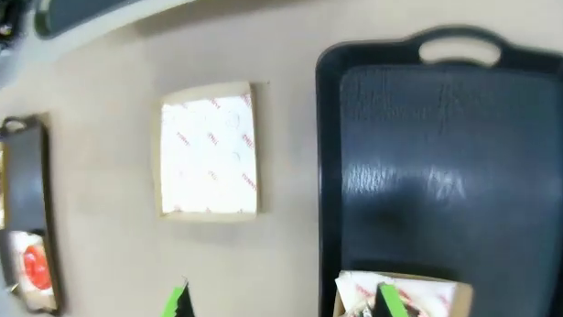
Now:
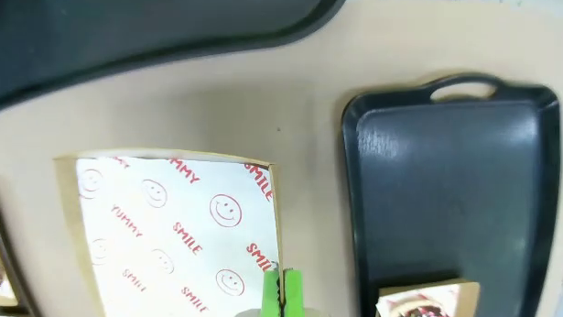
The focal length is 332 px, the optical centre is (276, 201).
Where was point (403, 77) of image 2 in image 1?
[393, 38]
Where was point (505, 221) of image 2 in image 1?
[521, 219]
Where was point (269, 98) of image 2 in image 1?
[263, 55]
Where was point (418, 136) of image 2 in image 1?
[407, 98]
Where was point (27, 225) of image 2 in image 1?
[64, 155]
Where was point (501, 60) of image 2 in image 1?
[511, 28]
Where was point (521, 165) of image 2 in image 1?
[541, 151]
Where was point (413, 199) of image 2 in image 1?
[398, 167]
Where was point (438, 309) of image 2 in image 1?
[417, 309]
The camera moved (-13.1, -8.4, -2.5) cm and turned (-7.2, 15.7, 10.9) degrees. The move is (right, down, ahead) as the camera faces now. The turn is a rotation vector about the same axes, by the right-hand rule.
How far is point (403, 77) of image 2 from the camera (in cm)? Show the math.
Same point in image 1: (393, 38)
Lens distortion: too large to triangulate
Depth ≈ 31.4 cm
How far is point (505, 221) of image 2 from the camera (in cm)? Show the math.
Same point in image 1: (521, 219)
Lens distortion: too large to triangulate
Depth ≈ 35.2 cm
